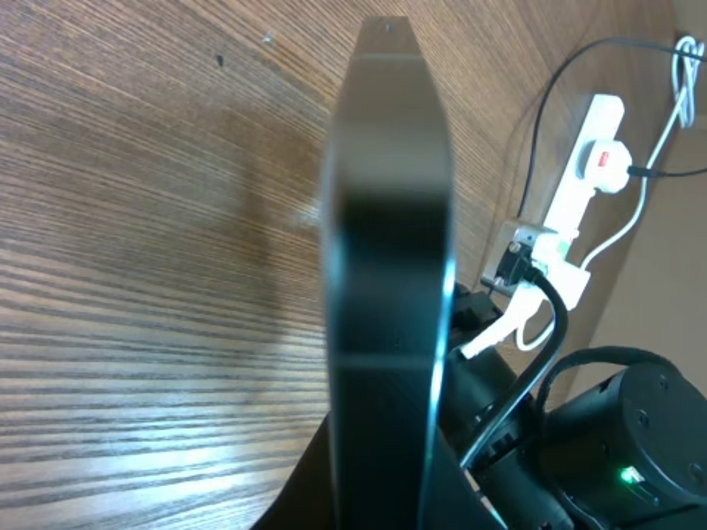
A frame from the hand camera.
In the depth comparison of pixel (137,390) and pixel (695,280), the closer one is pixel (137,390).
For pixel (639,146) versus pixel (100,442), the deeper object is pixel (639,146).
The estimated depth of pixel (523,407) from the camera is 25.1 centimetres.
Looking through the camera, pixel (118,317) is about 23.1 centimetres away.
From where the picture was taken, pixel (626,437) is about 18.2 centimetres away.
